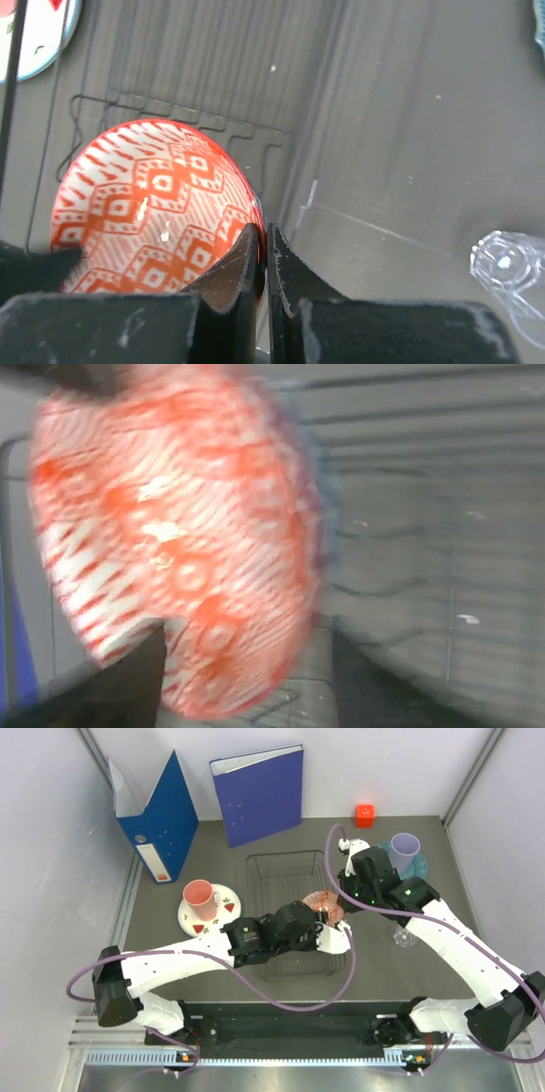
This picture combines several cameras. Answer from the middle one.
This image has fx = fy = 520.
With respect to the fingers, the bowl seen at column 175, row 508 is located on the left.
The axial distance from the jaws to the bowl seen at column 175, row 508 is 0.041 m.
